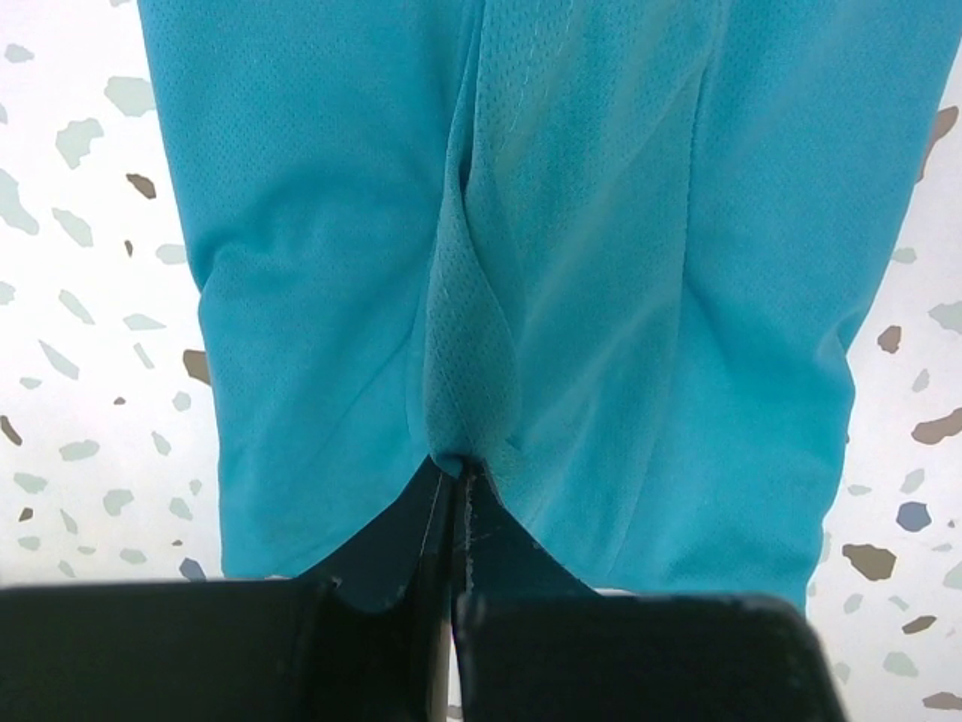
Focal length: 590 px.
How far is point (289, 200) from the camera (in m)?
0.185
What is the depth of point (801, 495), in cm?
21.2
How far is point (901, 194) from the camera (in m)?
0.170
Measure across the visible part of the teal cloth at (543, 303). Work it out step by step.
Real size: about 21.8 cm
Opposite edges: (200, 303), (869, 303)
Size in pixels = 869 - 200 = 669 px
